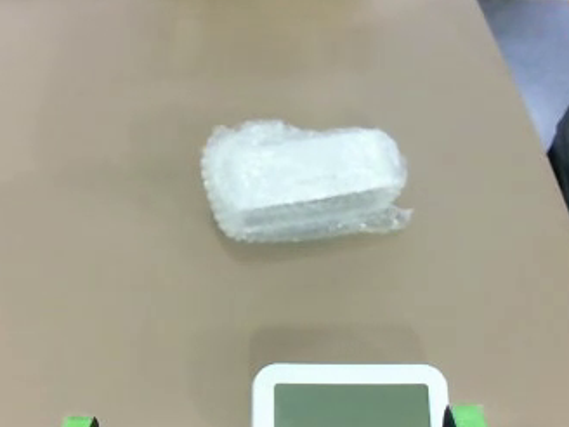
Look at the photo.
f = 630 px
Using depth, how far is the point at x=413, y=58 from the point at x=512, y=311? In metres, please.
0.293 metres.

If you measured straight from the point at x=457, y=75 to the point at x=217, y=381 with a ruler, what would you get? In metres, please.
0.404 metres.

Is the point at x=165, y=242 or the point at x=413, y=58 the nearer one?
The point at x=165, y=242.

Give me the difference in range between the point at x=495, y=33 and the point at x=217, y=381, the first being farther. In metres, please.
1.580 metres.

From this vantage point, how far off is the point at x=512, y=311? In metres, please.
0.509 metres.

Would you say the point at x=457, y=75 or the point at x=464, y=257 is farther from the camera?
The point at x=457, y=75.

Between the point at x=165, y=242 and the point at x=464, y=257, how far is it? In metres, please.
0.255 metres.

